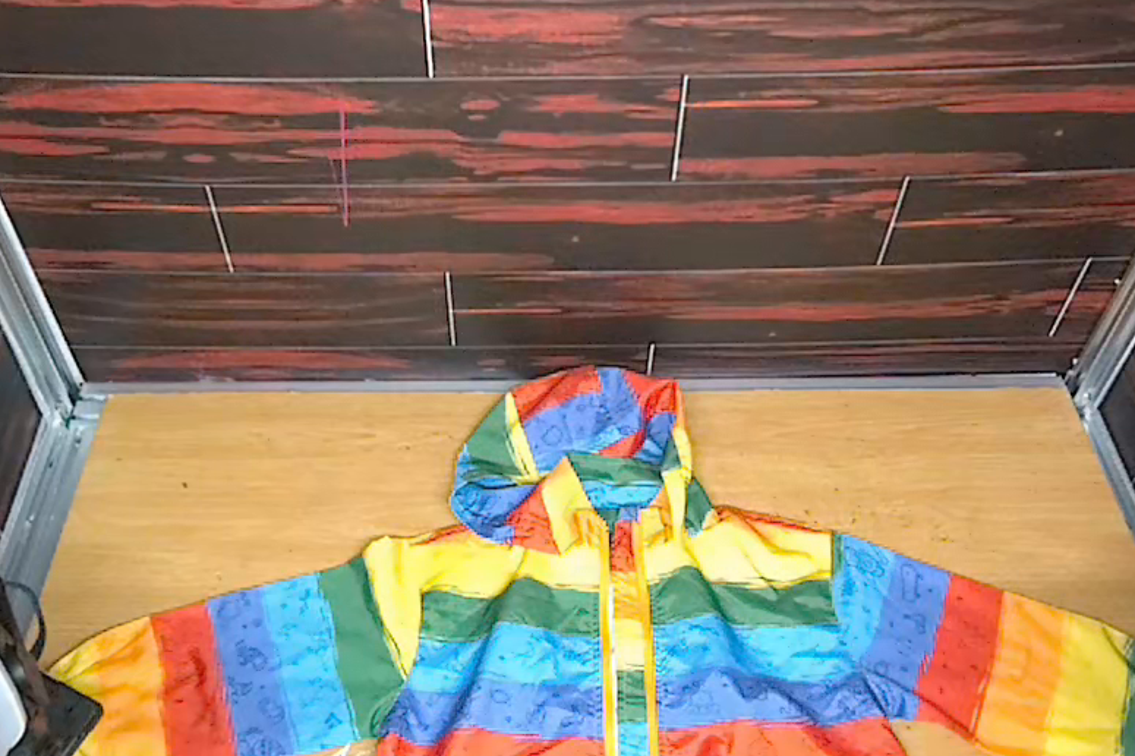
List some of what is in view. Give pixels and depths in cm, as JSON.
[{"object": "rainbow striped zip jacket", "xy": [624, 752], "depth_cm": 94.4}]
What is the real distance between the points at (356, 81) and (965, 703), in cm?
78.2
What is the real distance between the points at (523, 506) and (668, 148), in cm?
37.2
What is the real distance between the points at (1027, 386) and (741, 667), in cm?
53.1
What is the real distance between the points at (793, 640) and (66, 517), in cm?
74.9
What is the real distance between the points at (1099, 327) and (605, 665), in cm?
68.4
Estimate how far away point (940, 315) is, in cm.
118.5
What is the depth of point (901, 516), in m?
1.117
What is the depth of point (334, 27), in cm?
90.4
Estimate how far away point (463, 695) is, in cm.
96.4
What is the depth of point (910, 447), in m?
1.170
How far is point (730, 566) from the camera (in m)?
1.064
